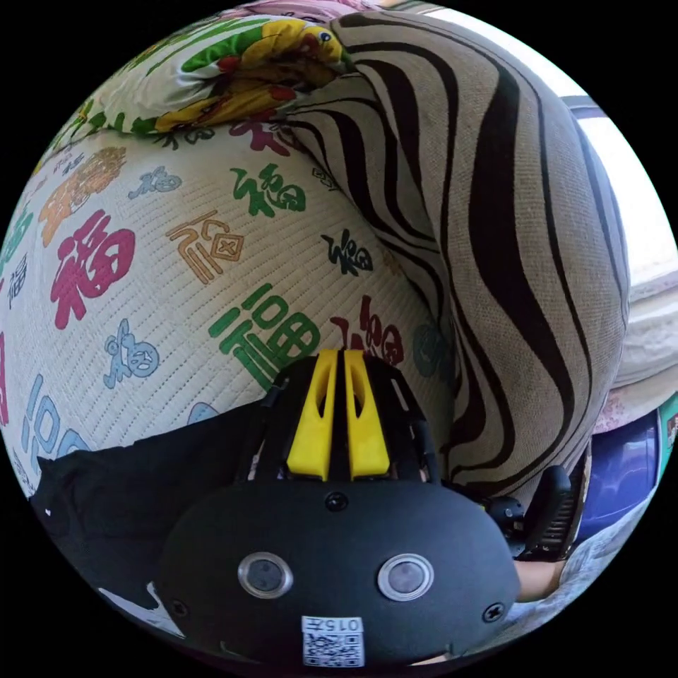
1. Am I right that point (176, 444) is closer to the camera than point (398, 323), or not?
yes
2. Please tell me the depth of point (177, 292) as seen from the camera. (in inches) No need to be exact.
5
3. Who's closer to the camera, point (203, 414) or point (308, 347)?
point (203, 414)
4. Quick check: how far is point (398, 323) from point (203, 414) (inches)? No need to be exact.
10
5. Depth estimate for point (469, 449), please. (in inches) No need to be exact.
8
6. So how far away from us is point (463, 484) in this picture (inches)? No need to be exact.
9
7. So how far is point (463, 484) from point (177, 292) (inches)? No need to be exact.
17
